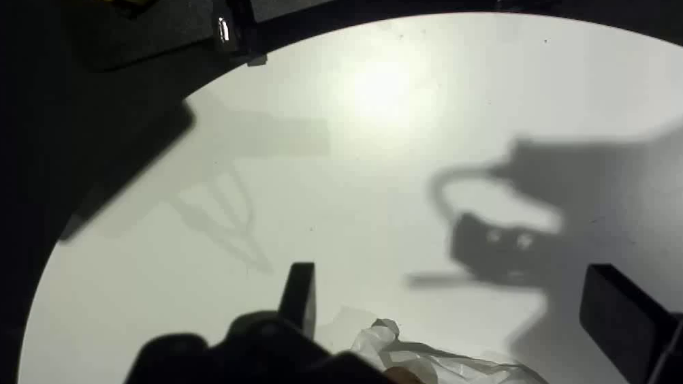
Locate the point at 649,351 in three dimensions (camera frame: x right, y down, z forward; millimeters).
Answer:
(77, 40, 121)

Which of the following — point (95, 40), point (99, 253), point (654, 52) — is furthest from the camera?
point (99, 253)

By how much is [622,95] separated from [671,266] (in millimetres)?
150

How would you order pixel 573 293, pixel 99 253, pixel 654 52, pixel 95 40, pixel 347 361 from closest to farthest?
1. pixel 347 361
2. pixel 654 52
3. pixel 573 293
4. pixel 95 40
5. pixel 99 253

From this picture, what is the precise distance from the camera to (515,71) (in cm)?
41.8

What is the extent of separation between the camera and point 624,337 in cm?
13.2

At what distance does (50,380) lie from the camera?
592mm

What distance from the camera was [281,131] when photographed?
474 millimetres

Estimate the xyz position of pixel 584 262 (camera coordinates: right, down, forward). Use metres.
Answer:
(0.212, 0.062, 0.427)

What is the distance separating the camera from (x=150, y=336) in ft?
1.792

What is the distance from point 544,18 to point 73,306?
0.560 m

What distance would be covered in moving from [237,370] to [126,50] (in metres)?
0.467

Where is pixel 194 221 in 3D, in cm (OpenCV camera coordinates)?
(-14.9, 3.0, 51.1)

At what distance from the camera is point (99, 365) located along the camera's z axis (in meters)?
0.571

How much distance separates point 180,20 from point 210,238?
0.211 meters

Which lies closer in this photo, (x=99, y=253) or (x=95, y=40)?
(x=95, y=40)

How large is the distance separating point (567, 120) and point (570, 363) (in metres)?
0.218

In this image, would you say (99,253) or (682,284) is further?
(99,253)

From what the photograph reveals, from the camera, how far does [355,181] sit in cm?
46.4

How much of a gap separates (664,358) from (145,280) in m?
0.522

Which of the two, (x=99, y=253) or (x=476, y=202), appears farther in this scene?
(x=99, y=253)

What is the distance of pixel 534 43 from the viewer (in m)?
0.412

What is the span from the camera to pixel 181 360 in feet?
0.334
